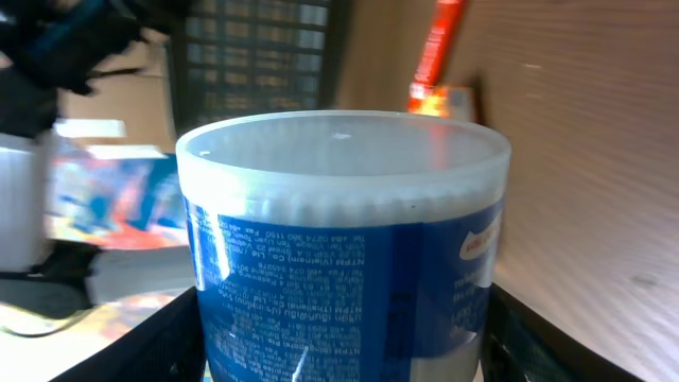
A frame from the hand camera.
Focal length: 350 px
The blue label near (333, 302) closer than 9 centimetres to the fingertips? yes
